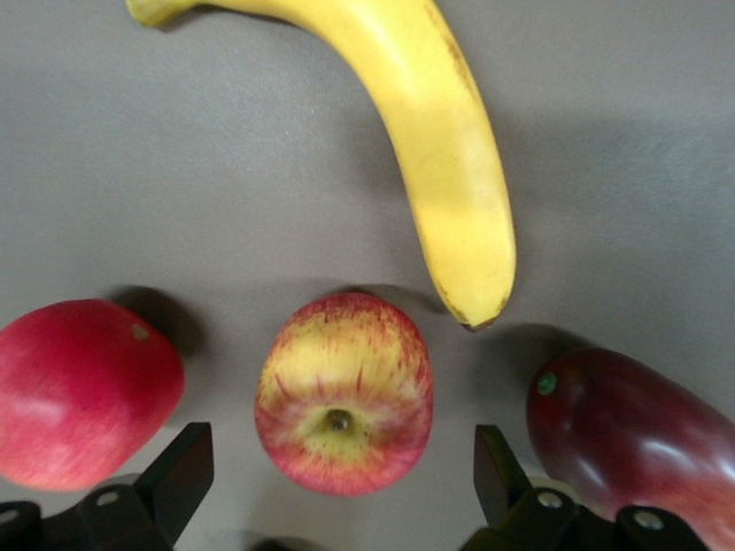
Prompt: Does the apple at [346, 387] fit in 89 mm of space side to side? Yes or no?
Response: Yes

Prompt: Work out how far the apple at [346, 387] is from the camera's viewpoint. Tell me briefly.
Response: It's 149 mm away.

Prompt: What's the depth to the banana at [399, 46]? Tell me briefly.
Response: Depth: 140 mm.

